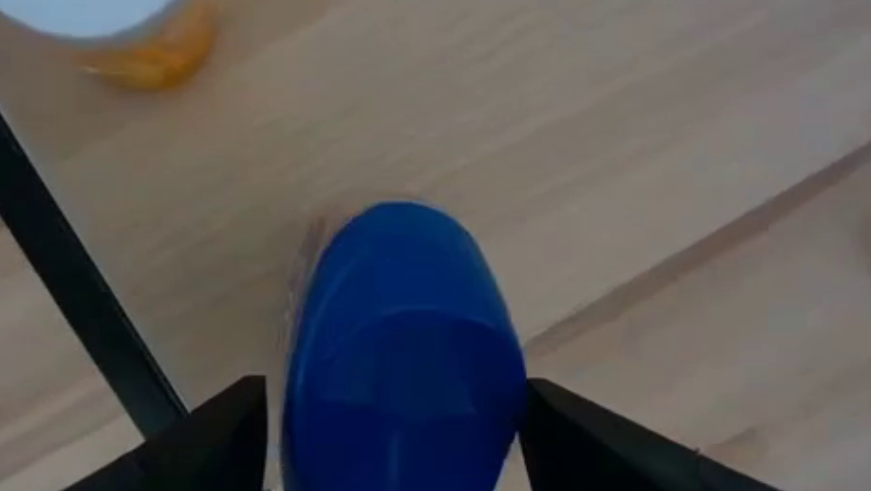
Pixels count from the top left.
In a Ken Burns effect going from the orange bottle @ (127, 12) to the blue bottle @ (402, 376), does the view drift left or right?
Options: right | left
right
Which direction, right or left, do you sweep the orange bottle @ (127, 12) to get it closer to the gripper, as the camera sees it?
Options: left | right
right
